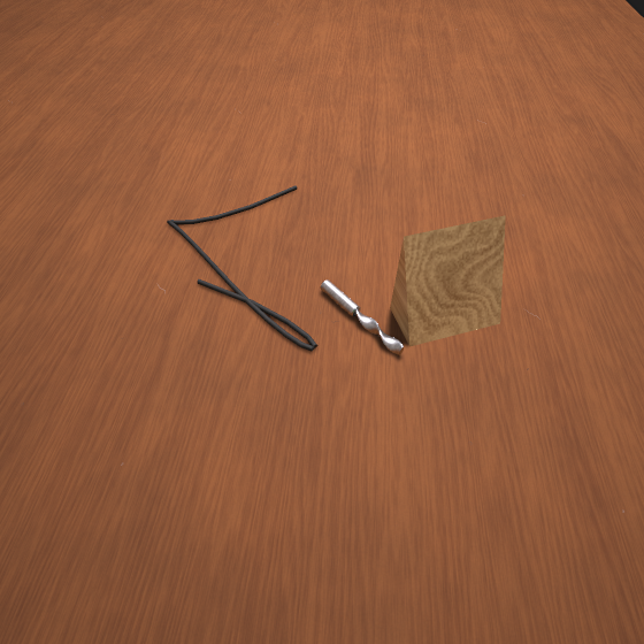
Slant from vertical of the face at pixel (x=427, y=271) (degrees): 28°
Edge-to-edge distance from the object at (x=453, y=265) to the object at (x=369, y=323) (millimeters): 7mm
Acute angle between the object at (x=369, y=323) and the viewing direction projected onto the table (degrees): 40°
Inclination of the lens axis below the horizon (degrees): 52°
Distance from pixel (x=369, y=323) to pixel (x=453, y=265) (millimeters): 60mm
